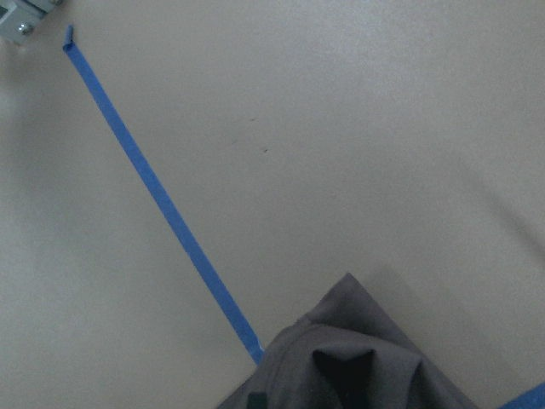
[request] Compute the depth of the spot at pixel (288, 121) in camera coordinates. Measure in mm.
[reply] 236mm, roughly.
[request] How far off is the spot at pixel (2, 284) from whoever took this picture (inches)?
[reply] Its depth is about 11.6in.
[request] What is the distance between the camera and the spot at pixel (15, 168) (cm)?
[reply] Around 29.7cm.
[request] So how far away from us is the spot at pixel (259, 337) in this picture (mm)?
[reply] Estimated at 233mm.
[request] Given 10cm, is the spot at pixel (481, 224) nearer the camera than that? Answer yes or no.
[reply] No.
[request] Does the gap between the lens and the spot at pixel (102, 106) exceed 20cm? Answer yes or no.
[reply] Yes.
